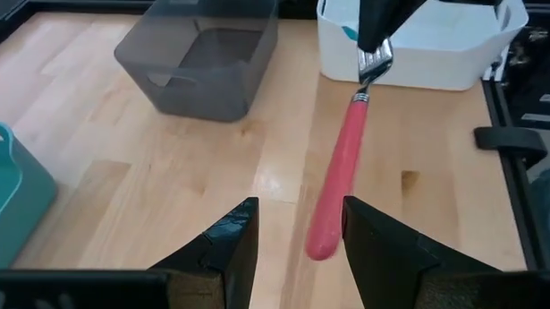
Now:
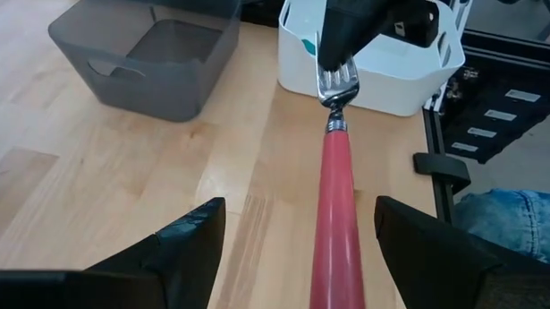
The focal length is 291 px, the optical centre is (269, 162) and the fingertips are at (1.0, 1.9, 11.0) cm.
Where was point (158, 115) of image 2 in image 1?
[211, 117]
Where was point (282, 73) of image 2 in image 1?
[324, 64]
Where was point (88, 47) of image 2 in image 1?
[147, 64]
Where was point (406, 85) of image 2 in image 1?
[460, 57]
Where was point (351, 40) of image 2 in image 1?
[385, 19]
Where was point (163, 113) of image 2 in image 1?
[214, 115]
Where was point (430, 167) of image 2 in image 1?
[495, 140]
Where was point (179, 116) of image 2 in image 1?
[229, 117]
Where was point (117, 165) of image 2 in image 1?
[179, 167]
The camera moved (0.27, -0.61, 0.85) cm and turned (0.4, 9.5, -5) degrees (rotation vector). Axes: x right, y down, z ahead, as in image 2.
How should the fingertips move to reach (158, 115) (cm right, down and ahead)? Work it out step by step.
Match in image 1: (211, 117)
Lens distortion: small
Without the rotation = (211, 117) rotated by (-0.4, -9.5, 5) degrees = (163, 110)
Shift in x = 163 - 158 = 5 px, too small to triangulate
Estimated depth: about 31.1 cm
Right of the camera = (x - centre x) * depth / focal length = (158 - 269) * 31.1 / 291 = -11.9 cm
Down from the camera = (y - centre y) * depth / focal length = (115 - 162) * 31.1 / 291 = -5.0 cm
Offset = (right, down, depth) - fingertips = (-11.9, -5.0, 31.1) - (1.0, 1.9, 11.0) = (-12.9, -6.9, 20.1) cm
Between the fingers? no
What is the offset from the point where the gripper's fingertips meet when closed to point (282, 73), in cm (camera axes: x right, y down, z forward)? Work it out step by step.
Match in image 1: (324, 64)
Lens distortion: small
Without the rotation = (324, 64) rotated by (-0.4, -9.5, 5) degrees = (283, 71)
Shift in y = 71 - 73 = -2 px, too small to triangulate
Estimated depth: about 34.8 cm
Right of the camera = (x - centre x) * depth / focal length = (282 - 269) * 34.8 / 291 = 1.6 cm
Down from the camera = (y - centre y) * depth / focal length = (73 - 162) * 34.8 / 291 = -10.6 cm
Offset = (right, down, depth) - fingertips = (1.6, -10.6, 34.8) - (1.0, 1.9, 11.0) = (0.6, -12.5, 23.8) cm
Between the fingers? no
